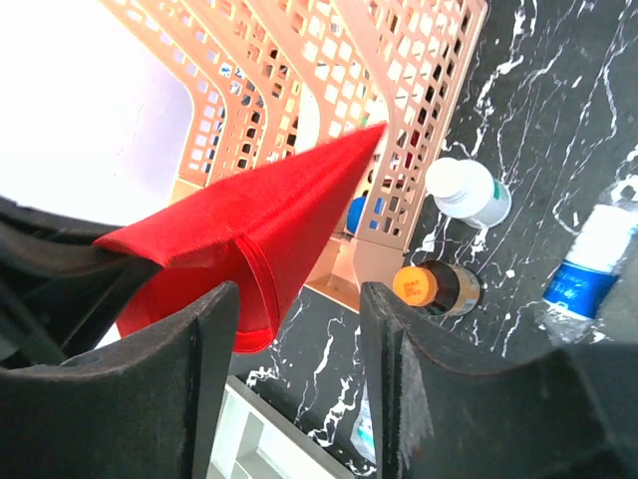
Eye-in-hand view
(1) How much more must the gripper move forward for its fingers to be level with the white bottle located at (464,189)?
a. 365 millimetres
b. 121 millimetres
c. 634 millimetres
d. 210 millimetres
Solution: b.
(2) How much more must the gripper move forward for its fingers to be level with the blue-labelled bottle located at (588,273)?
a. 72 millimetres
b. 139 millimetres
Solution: a.
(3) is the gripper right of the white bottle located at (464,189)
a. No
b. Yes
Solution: a.
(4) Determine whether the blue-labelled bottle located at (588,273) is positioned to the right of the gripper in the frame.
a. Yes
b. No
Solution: a.
